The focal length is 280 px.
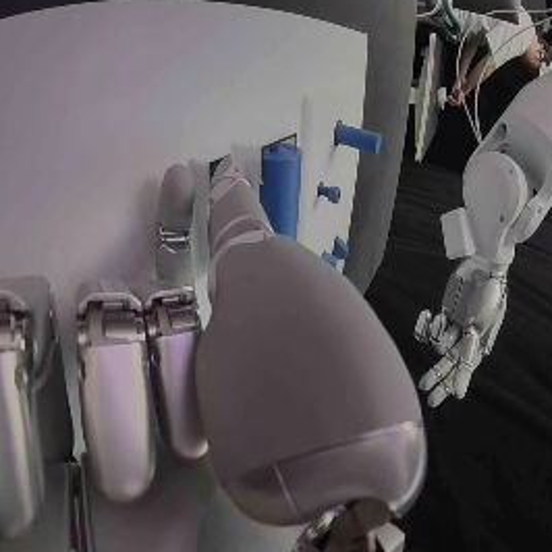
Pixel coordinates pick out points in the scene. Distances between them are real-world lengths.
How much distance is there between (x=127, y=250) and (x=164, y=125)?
0.051 metres

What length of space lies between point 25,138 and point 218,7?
0.361 feet

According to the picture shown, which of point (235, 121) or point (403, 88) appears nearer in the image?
point (235, 121)

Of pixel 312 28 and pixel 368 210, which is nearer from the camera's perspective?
pixel 312 28

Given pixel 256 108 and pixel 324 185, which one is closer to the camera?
pixel 256 108

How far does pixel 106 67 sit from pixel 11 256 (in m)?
0.071

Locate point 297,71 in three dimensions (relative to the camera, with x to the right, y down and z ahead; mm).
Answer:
(20, -122, 189)

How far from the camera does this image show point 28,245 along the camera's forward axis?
77 millimetres

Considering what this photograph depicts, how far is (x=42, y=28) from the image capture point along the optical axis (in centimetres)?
5.8

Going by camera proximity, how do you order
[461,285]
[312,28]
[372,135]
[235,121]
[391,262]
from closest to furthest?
1. [235,121]
2. [312,28]
3. [372,135]
4. [461,285]
5. [391,262]

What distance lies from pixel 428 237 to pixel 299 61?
5.775 feet

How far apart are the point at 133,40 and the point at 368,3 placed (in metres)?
0.324

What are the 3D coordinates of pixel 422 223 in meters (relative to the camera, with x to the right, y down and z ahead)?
(1.006, -0.271, 1.782)

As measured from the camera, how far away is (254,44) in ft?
0.479

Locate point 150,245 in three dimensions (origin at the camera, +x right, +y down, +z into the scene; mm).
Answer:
(-62, -12, 129)

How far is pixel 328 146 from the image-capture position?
25.7cm

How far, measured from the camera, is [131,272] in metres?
0.124

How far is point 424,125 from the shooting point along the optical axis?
143.7cm

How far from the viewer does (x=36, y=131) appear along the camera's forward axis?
6.8 centimetres

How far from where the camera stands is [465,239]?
0.304 meters

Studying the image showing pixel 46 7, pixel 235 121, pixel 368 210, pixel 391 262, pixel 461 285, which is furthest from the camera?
pixel 391 262

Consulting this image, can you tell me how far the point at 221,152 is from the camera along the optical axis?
0.150 metres

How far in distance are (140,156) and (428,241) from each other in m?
1.838
